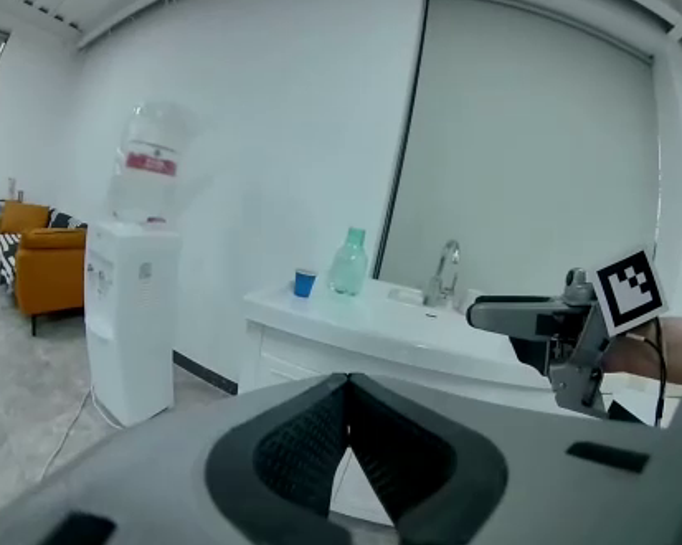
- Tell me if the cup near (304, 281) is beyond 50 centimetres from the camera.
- Yes
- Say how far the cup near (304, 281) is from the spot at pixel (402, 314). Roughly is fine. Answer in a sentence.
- Going straight from the cup near (304, 281) to the spot at pixel (402, 314) covers 31 centimetres.
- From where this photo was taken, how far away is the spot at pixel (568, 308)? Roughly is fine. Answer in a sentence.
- Measured from the camera, the spot at pixel (568, 308) is 18 centimetres away.
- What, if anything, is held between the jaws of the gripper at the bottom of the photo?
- The gripper isn't holding anything.
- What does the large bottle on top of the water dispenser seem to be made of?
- Clear plastic
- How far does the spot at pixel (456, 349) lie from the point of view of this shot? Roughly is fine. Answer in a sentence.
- The distance from the camera to the spot at pixel (456, 349) is 51 centimetres.
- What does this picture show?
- A gripper's view of a white room with a washbasin counter holding a blue cup and a green bottle, a water dispenser, an orange sofa, and a second gripper with a square black-and-white marker on the right.
